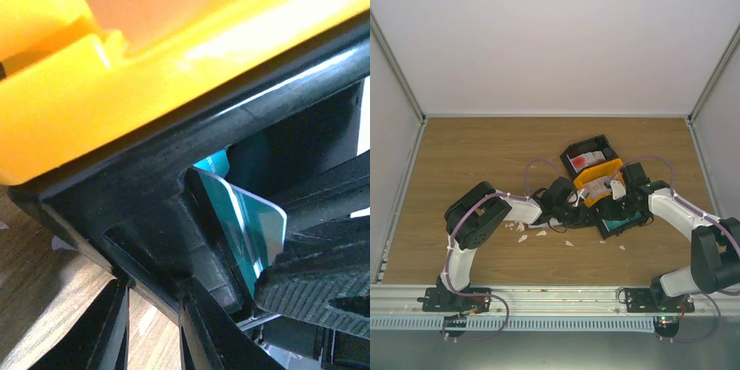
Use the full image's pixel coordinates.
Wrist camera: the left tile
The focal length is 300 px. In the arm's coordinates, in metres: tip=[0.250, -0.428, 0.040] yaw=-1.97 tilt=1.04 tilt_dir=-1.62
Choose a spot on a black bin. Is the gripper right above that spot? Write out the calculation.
Black bin: pixel (138, 209)
Where the gripper would land: (153, 296)
Error right in the image ≈ -0.030 m
Error up in the image ≈ 0.036 m
Image right, in the arm's axes = (cos(yaw), sin(yaw)) = (cos(-1.97), sin(-1.97)) = (-0.389, -0.921)
Image up, in the arm's axes = (-sin(yaw), cos(yaw)) = (0.921, -0.389)
Move = error right × image right + error up × image up = -0.030 × (-0.389, -0.921) + 0.036 × (0.921, -0.389) = (0.045, 0.014) m
Goal = tip + move = (0.250, -0.428) + (0.045, 0.014) = (0.295, -0.414) m
Length of the move = √(0.045² + 0.014²) = 0.047 m
Lined up (within 0.02 m)? 0.047 ≥ 0.02, so no
